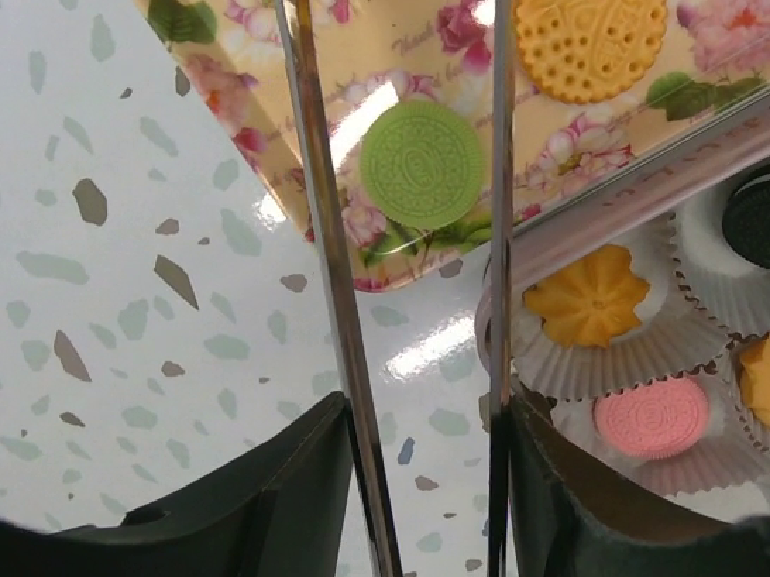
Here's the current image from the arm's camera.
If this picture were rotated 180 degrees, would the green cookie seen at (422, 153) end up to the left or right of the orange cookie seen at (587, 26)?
right
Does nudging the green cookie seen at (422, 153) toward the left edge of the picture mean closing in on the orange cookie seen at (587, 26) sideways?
no
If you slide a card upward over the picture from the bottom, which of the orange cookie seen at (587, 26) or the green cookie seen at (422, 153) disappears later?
the orange cookie
